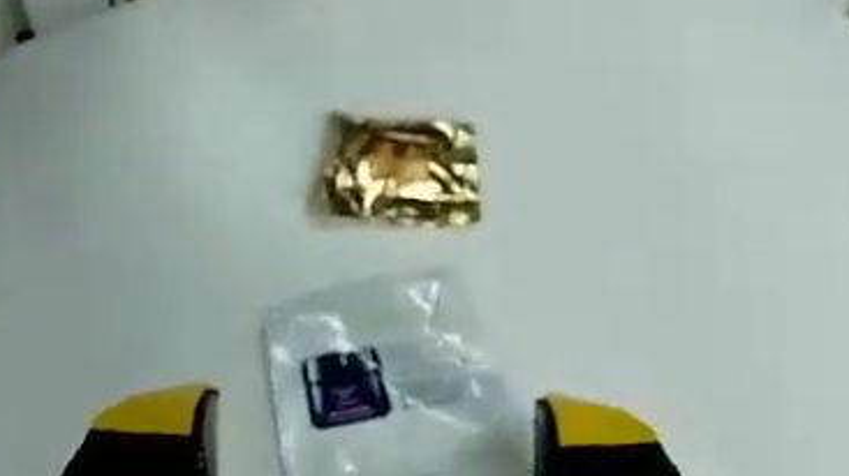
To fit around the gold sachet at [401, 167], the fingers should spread 6.3 centimetres.
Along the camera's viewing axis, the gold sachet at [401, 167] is 19.5 centimetres out.
